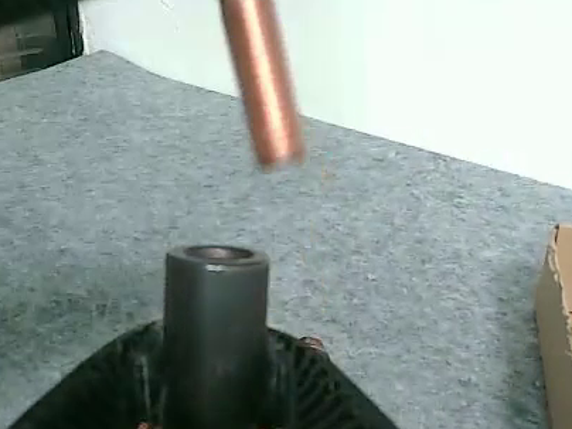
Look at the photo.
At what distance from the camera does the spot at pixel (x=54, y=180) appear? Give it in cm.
48.1
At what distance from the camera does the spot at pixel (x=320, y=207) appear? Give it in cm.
44.6
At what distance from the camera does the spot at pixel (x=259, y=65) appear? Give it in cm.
11.0
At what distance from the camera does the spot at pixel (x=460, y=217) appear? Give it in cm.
43.6
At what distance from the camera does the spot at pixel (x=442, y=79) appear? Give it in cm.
49.6
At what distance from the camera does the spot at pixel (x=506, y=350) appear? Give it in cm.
32.2
